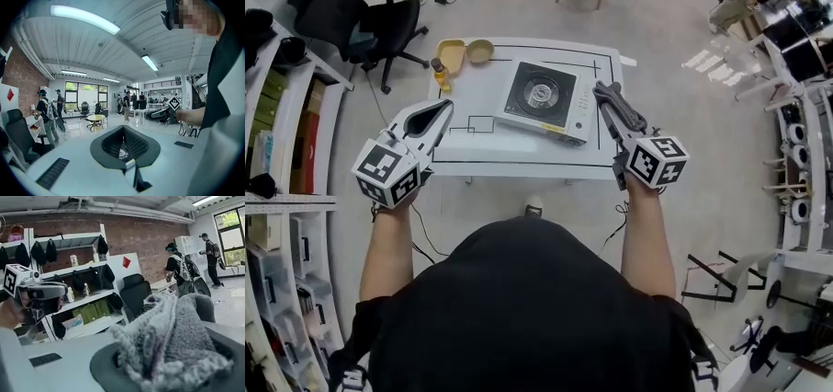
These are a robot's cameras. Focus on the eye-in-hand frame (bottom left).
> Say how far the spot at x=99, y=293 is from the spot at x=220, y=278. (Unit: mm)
4352 millimeters.
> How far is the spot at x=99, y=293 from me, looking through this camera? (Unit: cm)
195.8 centimeters.
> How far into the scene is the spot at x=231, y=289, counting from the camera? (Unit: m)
2.446 meters.
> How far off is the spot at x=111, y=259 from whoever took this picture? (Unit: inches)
76.9 inches.
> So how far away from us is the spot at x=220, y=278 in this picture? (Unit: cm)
359.3 centimeters.
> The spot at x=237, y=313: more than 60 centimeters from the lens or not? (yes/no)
Yes.
